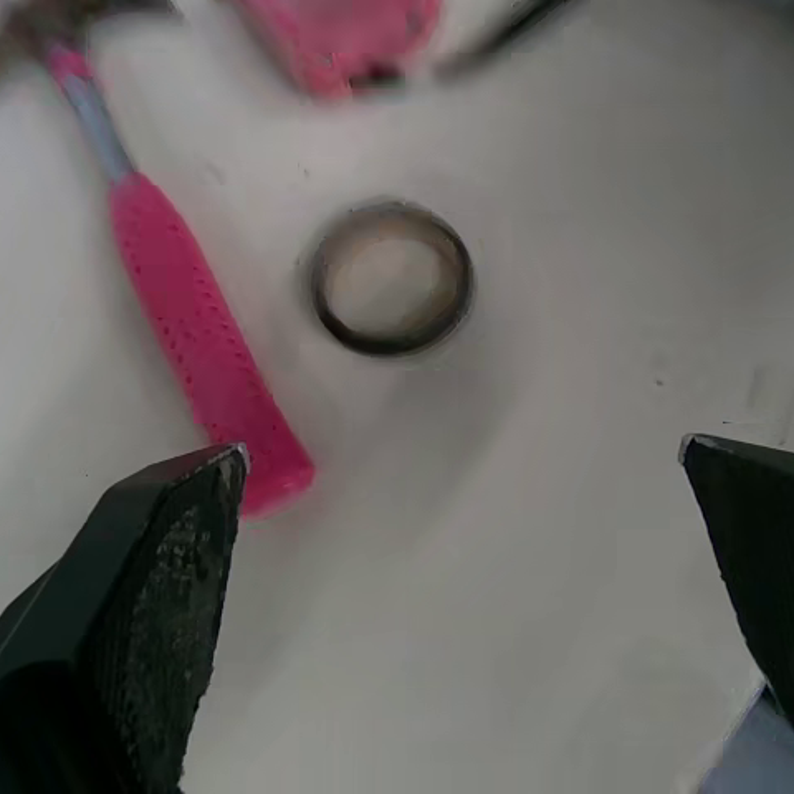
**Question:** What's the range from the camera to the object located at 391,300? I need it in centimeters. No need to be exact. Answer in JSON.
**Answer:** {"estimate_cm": 17}

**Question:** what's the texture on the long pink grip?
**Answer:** small dimples or dots

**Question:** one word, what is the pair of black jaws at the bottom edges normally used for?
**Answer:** gripping

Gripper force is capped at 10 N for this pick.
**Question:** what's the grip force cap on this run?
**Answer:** The grip force is capped at 10 N.

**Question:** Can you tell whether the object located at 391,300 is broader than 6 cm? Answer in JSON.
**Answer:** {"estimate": false}

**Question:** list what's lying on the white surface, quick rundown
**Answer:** pink-handled tool, dark ring, partly visible pink item

